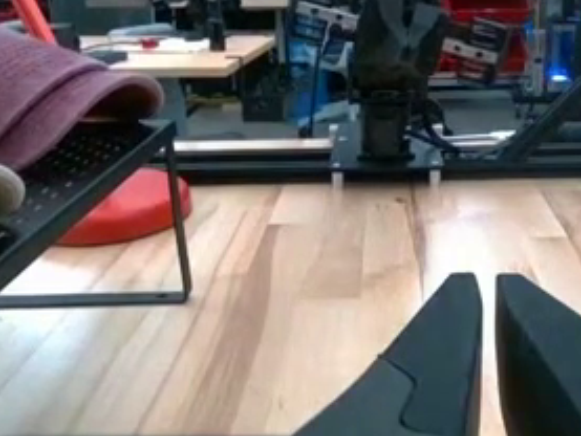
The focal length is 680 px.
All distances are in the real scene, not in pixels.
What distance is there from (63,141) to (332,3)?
25.3 cm

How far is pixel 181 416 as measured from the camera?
0.407m

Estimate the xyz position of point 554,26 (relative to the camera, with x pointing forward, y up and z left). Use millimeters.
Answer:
(4094, 1237, -1690)

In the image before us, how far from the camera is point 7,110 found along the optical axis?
368mm

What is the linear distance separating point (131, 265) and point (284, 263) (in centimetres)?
12.6

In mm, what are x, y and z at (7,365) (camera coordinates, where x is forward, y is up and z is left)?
(475, -93, 174)

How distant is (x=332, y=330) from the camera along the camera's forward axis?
1.557 ft

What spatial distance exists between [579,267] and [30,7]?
23.05 inches

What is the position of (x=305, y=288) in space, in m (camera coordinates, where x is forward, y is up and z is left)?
(0.539, -0.054, -0.014)

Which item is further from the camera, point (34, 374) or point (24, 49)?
point (34, 374)

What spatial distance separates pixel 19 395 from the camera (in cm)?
44.3

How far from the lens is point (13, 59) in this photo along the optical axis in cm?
38.9

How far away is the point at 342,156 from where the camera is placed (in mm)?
778

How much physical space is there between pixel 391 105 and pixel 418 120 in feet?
0.234

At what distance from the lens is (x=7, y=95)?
1.222ft

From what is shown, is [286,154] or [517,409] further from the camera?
[286,154]

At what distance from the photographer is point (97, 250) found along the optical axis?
638 millimetres

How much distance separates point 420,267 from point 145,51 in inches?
78.87

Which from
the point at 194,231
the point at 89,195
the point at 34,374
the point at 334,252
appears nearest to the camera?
the point at 89,195

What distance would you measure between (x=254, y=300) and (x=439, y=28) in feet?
0.869

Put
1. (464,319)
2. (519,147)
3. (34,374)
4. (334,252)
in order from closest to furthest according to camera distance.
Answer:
(464,319)
(34,374)
(334,252)
(519,147)

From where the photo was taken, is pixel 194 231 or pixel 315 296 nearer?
pixel 315 296

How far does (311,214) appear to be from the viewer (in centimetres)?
68.4
